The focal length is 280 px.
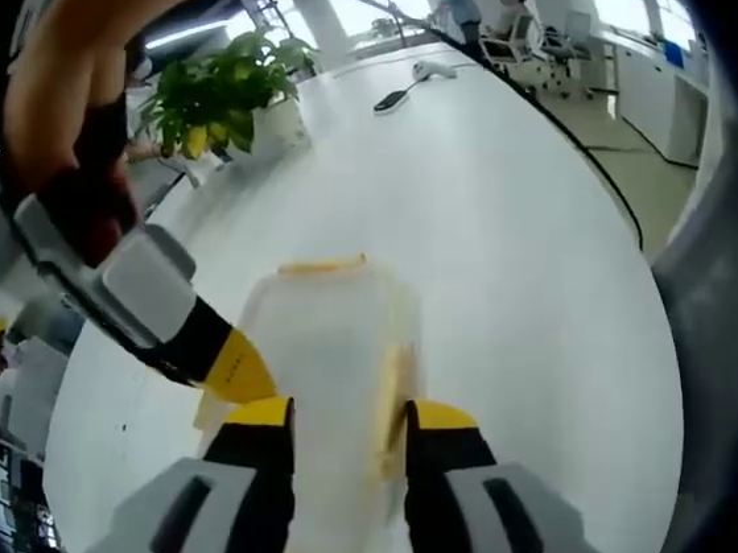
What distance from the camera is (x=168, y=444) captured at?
200 mm

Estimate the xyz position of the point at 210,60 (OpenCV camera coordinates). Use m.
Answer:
(-0.289, -0.408, 0.338)

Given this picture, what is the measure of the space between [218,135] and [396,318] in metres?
0.438

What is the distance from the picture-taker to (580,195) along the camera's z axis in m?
0.222

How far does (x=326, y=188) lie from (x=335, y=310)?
0.211 metres

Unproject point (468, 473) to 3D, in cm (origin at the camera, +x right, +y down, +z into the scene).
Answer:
(2.7, 5.2, 5.7)

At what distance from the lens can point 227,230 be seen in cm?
41.7

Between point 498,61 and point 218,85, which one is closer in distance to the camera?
point 218,85

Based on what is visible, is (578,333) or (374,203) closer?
(578,333)

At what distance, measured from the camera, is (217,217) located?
47.3 centimetres

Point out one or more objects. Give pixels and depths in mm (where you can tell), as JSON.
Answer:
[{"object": "white table", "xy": [515, 248], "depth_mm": 217}, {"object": "clear container", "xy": [330, 382]}]

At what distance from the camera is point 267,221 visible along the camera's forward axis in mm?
385

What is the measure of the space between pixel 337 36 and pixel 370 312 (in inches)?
186.97

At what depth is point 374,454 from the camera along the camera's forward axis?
158mm

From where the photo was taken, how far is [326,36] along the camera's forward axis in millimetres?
3177

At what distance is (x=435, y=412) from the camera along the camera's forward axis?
0.305ft

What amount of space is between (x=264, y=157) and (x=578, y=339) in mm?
598

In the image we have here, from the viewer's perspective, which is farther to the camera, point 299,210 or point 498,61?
point 498,61
